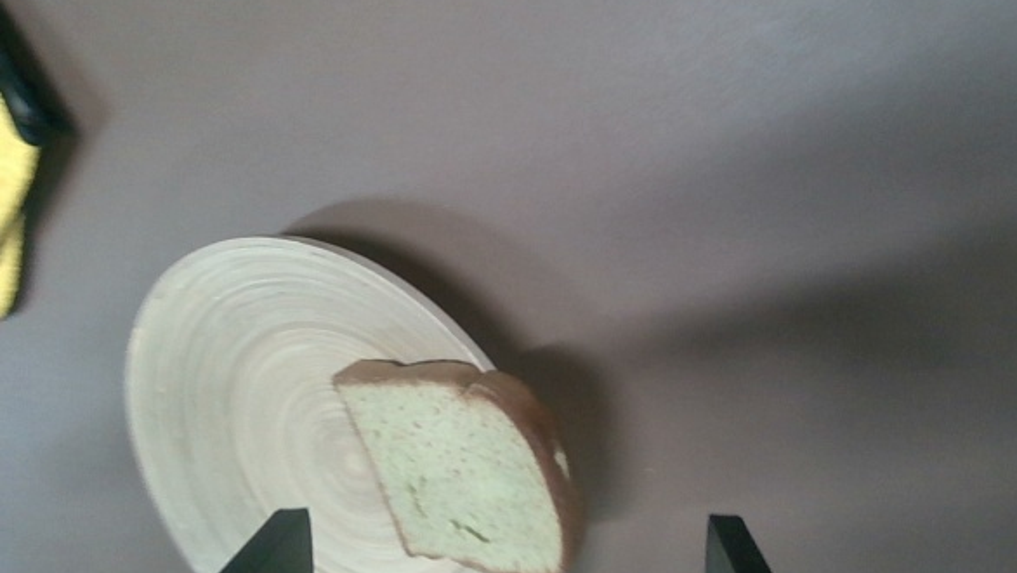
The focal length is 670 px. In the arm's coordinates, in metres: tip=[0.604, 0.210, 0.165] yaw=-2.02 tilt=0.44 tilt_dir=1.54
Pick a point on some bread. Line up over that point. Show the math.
Bread: at (469, 457)
Going straight down, the gripper lands at: (677, 317)
Error right in the picture ≈ -0.084 m
Error up in the picture ≈ -0.063 m
Picture right, in the arm's axes = (cos(yaw), sin(yaw)) = (cos(-2.02), sin(-2.02)) = (-0.434, -0.901)
Picture up, in the arm's axes = (-sin(yaw), cos(yaw)) = (0.901, -0.434)
Move = error right × picture right + error up × picture up = -0.084 × (-0.434, -0.901) + (-0.063) × (0.901, -0.434) = (-0.020, 0.103) m
Goal = tip + move = (0.604, 0.210) + (-0.020, 0.103) = (0.584, 0.313) m
Length of the move = √((-0.020)² + 0.103²) = 0.105 m
Lined up to begin with (within 0.02 m)? 0.105 ≥ 0.02, so no
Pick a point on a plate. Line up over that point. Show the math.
Plate: at (245, 330)
Going straight down, the gripper lands at: (677, 317)
Error right in the picture ≈ -0.253 m
Error up in the picture ≈ -0.032 m
Picture right, in the arm's axes = (cos(yaw), sin(yaw)) = (cos(-2.02), sin(-2.02)) = (-0.434, -0.901)
Picture up, in the arm's axes = (-sin(yaw), cos(yaw)) = (0.901, -0.434)
Move = error right × picture right + error up × picture up = -0.253 × (-0.434, -0.901) + (-0.032) × (0.901, -0.434) = (0.081, 0.242) m
Goal = tip + move = (0.604, 0.210) + (0.081, 0.242) = (0.685, 0.452) m
Length of the move = √(0.081² + 0.242²) = 0.255 m
Lined up to begin with (within 0.02 m)? 0.255 ≥ 0.02, so no
